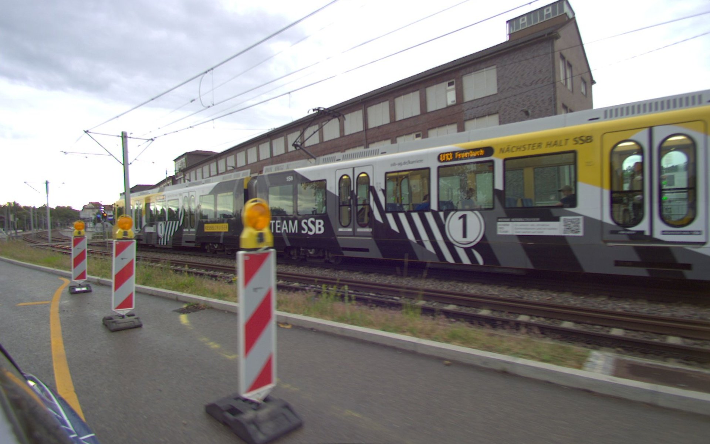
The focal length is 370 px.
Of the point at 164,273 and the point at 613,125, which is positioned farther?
the point at 164,273

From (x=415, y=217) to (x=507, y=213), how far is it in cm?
241

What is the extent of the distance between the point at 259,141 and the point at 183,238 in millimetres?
44414

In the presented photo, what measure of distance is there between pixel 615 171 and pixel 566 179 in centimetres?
85

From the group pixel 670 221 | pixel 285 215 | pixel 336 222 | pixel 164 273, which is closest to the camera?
pixel 670 221

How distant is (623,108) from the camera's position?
7376 millimetres

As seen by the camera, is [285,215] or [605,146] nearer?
[605,146]

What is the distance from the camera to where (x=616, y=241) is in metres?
7.16

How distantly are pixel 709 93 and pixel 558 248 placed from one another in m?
3.63

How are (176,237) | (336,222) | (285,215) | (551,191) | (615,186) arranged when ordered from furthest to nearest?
(176,237) > (285,215) > (336,222) > (551,191) > (615,186)

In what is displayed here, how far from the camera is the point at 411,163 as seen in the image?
33.4 ft

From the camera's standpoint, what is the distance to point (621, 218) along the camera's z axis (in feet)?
23.6

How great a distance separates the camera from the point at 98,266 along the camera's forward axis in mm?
11712

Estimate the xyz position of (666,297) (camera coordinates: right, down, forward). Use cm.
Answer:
(600, 141, 698)

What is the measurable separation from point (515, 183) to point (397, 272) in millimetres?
3974

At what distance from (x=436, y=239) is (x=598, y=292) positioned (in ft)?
11.9

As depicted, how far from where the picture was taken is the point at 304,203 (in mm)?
13510

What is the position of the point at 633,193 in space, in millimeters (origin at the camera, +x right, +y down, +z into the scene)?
(6030, -568, 7825)

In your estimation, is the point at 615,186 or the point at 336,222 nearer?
the point at 615,186

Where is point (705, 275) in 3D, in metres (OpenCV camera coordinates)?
(6.89, 1.03, 7.15)

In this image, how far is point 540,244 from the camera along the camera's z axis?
317 inches

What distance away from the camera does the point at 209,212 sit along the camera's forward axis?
18.5m

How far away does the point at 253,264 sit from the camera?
1234cm
